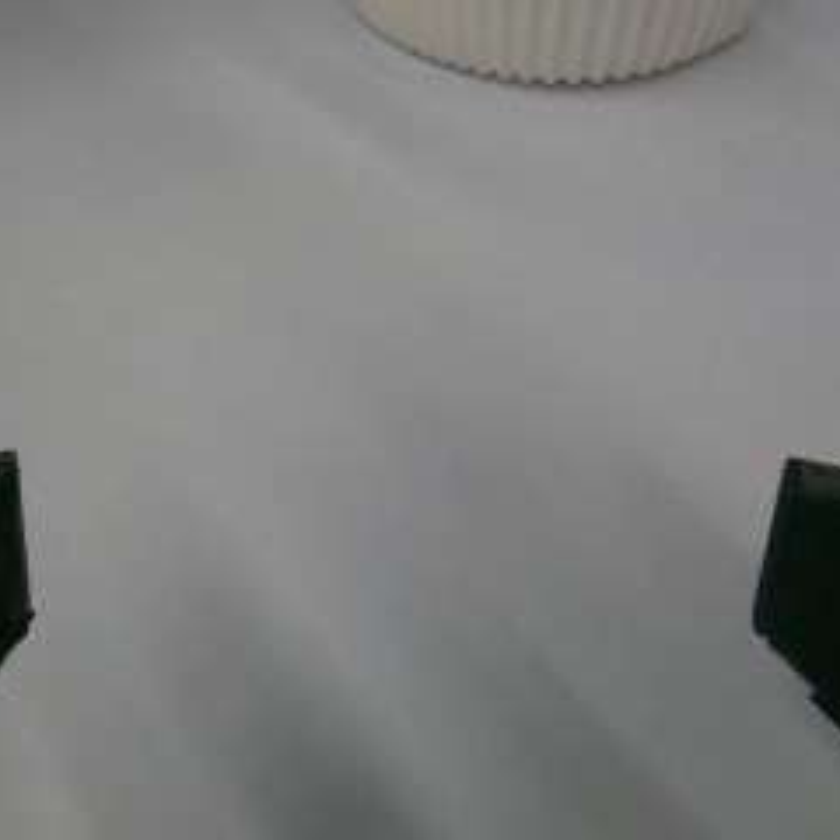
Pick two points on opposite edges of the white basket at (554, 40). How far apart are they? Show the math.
True span ~ 10.2 cm
Opposite edges: (393, 42), (726, 42)
Span in pixels = 726 - 393 = 333 px
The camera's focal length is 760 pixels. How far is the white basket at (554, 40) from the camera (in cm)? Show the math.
Distance from the camera = focal length * true span / span in pixels = 760 * 10.2 / 333 = 23.3 cm
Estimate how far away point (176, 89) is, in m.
0.263
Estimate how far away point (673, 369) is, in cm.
16.3
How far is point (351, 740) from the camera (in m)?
0.125
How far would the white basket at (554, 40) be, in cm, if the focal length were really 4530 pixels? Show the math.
Distance from the camera = focal length * true span / span in pixels = 4530 * 10.2 / 333 = 138.8 cm
